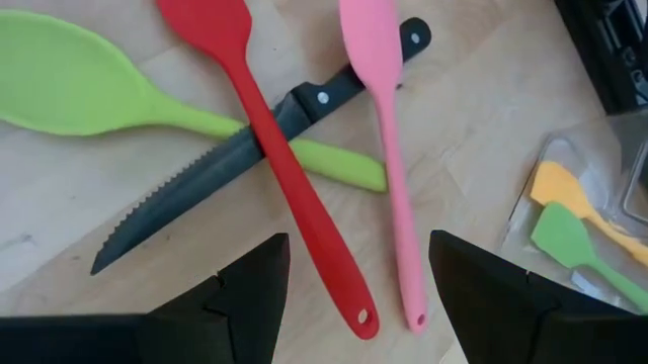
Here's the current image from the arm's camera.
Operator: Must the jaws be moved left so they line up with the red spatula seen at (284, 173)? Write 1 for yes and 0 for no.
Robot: 1
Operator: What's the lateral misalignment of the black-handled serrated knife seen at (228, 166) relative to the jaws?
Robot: 5.4 cm to the left
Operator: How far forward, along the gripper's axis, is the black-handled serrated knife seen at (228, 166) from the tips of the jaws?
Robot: 4.2 cm
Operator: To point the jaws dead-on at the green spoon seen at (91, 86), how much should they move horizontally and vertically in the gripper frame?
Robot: 10.4 cm to the left, 4.8 cm up
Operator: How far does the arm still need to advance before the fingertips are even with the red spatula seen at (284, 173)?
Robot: 4.4 cm
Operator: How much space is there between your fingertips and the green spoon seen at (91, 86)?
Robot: 12.1 cm
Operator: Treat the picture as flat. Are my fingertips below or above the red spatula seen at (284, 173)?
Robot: below
